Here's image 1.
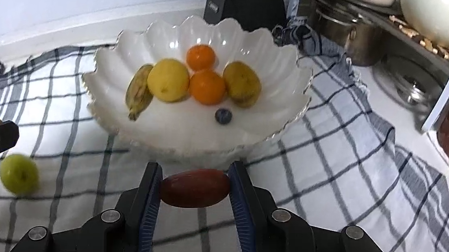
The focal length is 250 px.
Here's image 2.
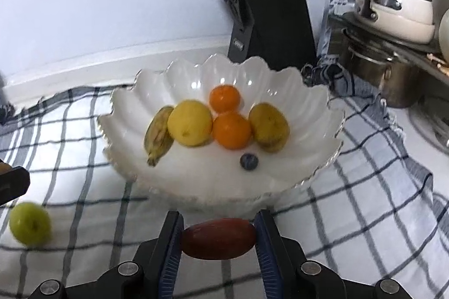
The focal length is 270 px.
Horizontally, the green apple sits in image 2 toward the left.
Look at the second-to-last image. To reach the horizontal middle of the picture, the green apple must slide right.
